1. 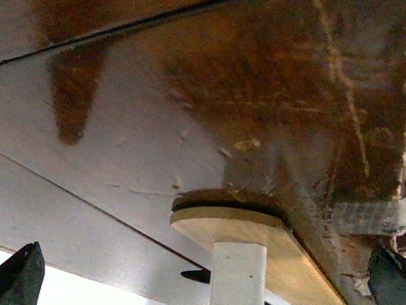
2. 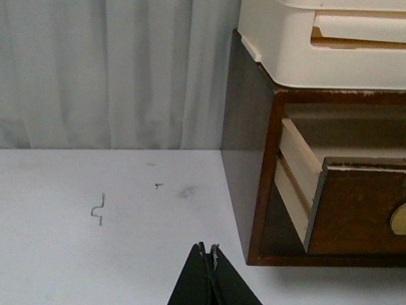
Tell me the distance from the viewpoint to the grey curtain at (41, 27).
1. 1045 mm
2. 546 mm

2

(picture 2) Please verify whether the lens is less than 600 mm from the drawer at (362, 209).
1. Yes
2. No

1

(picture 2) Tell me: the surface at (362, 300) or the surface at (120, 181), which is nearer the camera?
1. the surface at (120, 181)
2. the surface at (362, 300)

2

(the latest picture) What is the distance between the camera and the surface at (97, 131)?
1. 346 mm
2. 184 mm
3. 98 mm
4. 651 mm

4

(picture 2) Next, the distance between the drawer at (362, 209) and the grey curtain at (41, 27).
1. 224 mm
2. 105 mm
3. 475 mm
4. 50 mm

3

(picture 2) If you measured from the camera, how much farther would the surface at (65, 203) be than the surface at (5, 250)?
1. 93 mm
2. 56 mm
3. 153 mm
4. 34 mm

1

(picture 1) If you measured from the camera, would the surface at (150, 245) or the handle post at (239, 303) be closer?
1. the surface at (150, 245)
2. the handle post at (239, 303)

2

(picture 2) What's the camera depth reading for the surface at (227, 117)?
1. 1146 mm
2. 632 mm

2

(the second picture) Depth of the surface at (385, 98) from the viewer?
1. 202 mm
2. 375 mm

2

